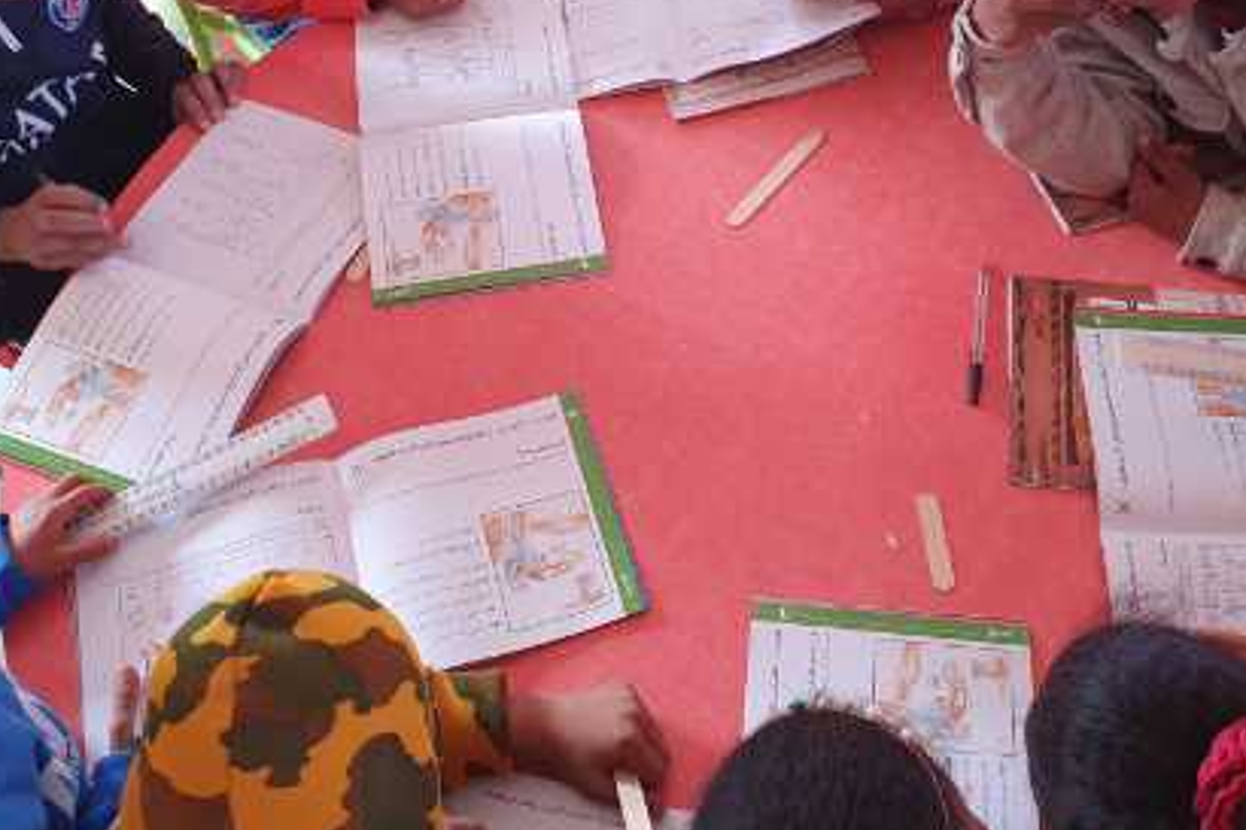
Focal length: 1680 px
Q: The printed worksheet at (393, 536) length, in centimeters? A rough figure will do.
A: 36 cm
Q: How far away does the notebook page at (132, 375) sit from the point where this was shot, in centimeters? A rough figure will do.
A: 119 cm
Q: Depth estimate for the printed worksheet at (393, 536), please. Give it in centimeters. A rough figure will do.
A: 112 cm
